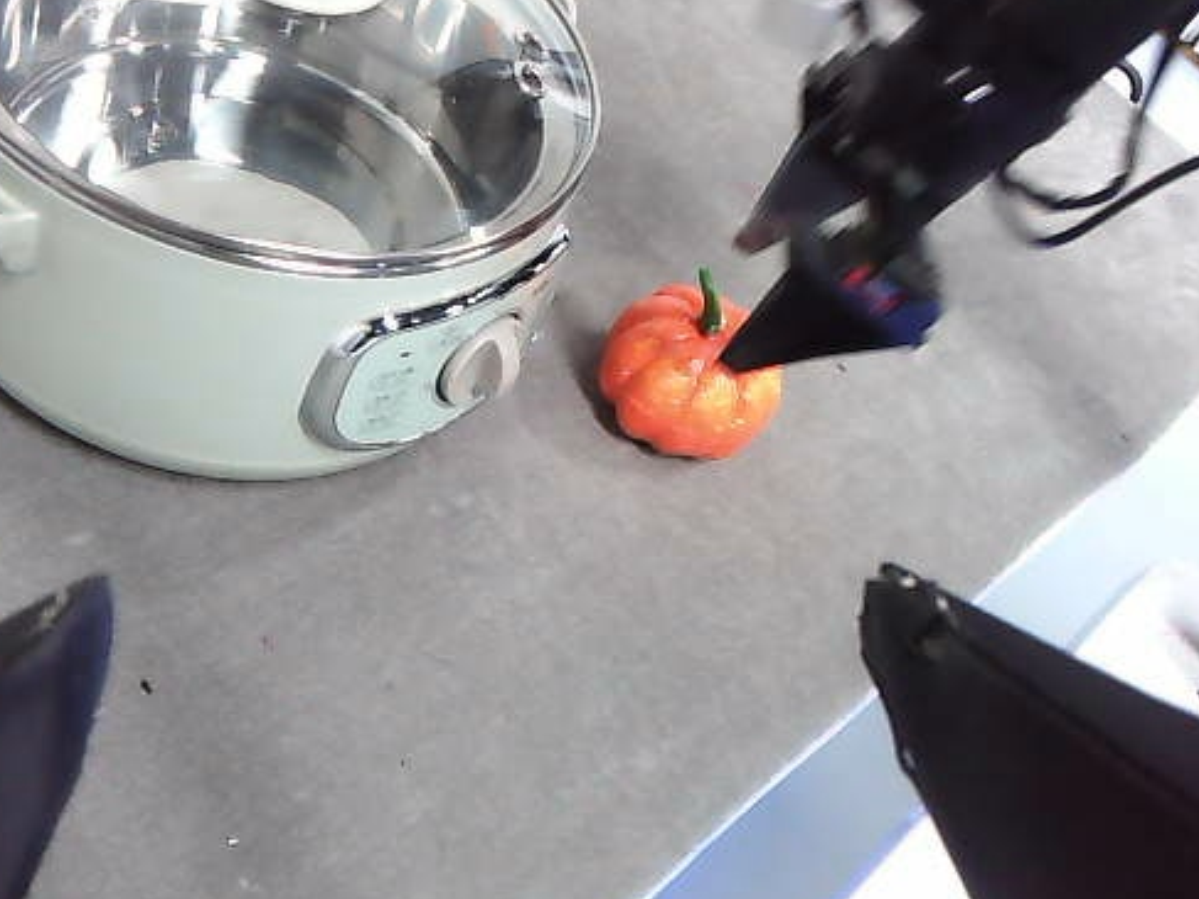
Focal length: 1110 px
Question: Photographed from the same distance, which would take up fewer pixels in the image, the knob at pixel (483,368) or the pot at pixel (242,119)?
Answer: The knob

Question: Should someone behind the camera, looking the same way, grab the lid with their left or right hand if they want to reach across their body?
Answer: Right

Question: Does hugging the right side of the frame give more or less clearance from the pot at pixel (242,119) than hugging the left side?
Answer: More

